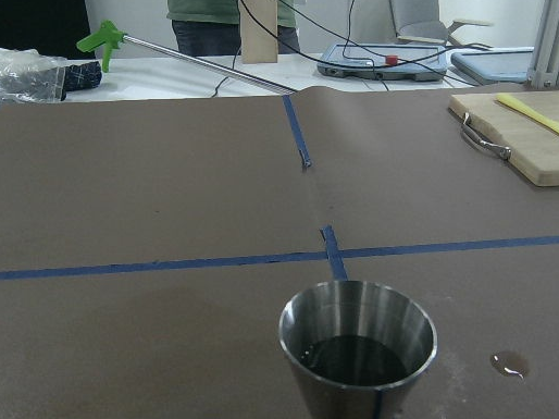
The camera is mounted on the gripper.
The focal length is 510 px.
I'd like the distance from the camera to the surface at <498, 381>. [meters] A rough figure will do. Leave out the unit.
0.28
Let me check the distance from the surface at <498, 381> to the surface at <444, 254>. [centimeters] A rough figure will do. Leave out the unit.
12
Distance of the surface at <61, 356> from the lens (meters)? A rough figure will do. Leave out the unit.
0.31
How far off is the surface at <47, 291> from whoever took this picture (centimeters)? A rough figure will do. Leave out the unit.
36
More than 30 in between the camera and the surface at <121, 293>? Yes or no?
No
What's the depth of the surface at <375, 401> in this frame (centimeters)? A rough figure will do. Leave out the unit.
14
